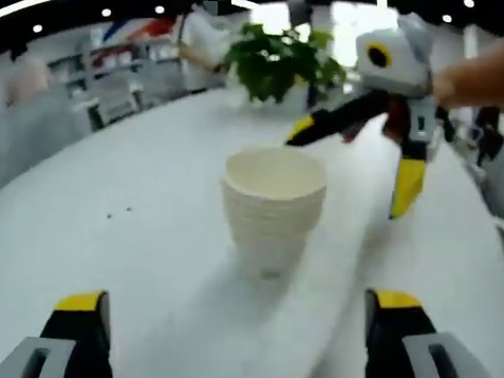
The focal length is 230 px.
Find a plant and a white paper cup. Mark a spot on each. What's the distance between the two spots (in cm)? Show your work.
Plant: at (269, 61), depth ≈ 51.0 cm
White paper cup: at (275, 235), depth ≈ 14.0 cm
Gap in the image plane ≈ 38.9 cm
Depth gap = 51.0 − 14.0 = 37.0 cm
Total distance = √(gap in the image plane² + depth gap²) = √(38.9² + 37.0²) = 53.7 cm
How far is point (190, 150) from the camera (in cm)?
47.7
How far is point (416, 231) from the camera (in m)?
0.224
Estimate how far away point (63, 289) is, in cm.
19.4
